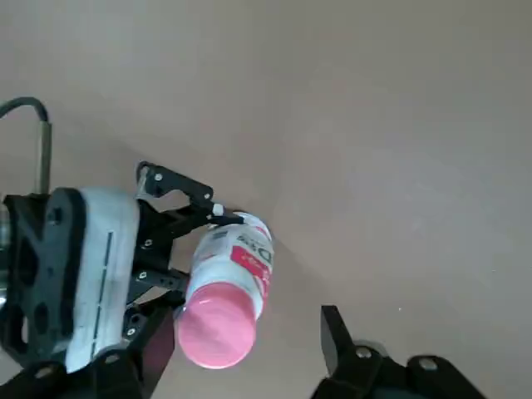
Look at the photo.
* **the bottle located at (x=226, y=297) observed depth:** 6 in
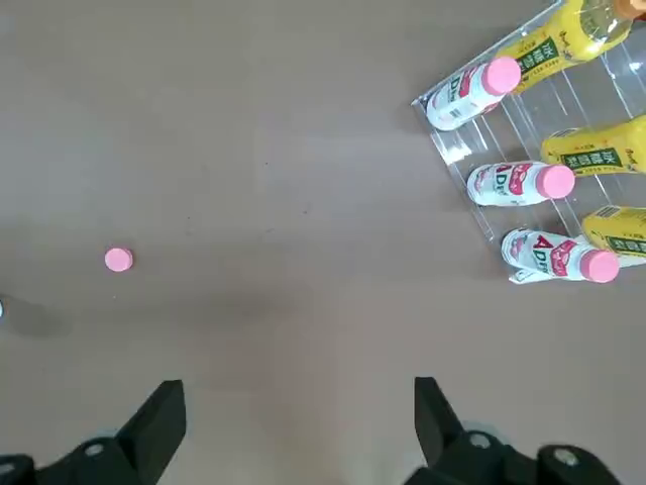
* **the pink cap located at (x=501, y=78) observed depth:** 17 in
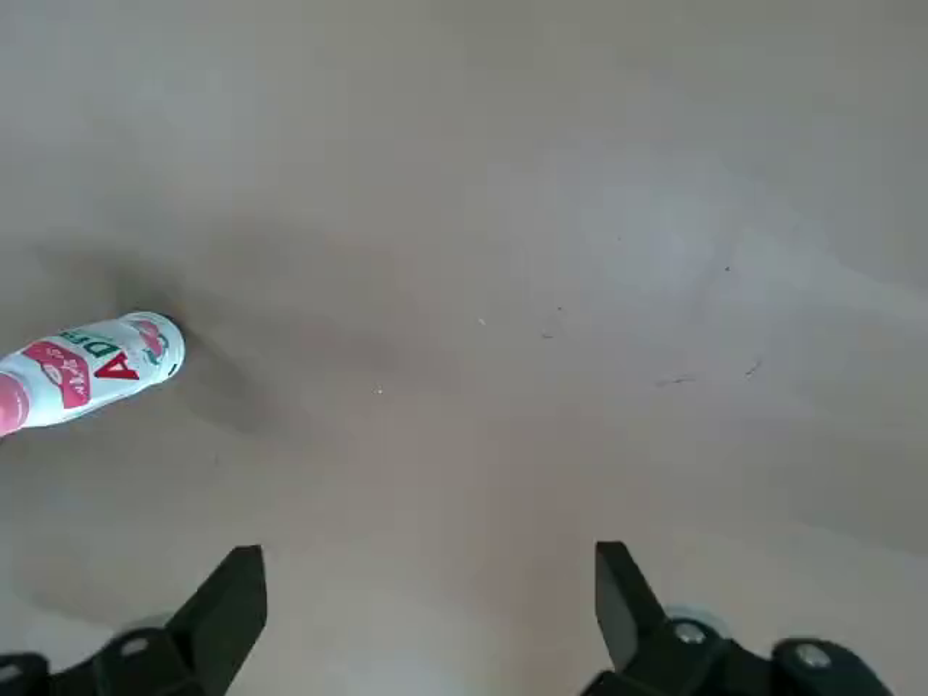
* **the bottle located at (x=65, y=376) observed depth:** 15 in
